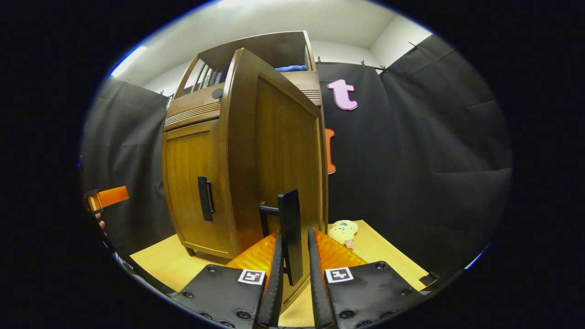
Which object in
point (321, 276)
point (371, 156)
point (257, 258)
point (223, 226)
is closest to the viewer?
point (321, 276)

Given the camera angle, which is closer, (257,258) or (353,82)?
(257,258)

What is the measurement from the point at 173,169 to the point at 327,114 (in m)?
0.862

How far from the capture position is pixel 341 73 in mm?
864

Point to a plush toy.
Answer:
(343, 232)

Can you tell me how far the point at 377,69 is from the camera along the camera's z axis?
2.826 ft

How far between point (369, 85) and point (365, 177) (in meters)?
0.816

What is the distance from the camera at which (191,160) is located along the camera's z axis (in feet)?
0.906

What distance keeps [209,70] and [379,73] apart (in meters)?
1.348

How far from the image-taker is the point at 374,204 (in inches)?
32.78

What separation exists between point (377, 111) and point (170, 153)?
116.4 cm

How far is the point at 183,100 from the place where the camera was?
11.12 inches

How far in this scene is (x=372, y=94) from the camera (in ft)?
2.784

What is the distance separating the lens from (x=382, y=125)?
2.744 feet

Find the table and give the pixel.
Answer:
(160, 265)

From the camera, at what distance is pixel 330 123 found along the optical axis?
839 mm

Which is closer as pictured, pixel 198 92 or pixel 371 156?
pixel 198 92

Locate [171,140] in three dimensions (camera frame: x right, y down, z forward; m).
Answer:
(-0.323, -0.084, 0.279)

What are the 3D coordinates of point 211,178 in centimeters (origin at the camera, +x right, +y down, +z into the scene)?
(-17.2, 2.6, 27.1)
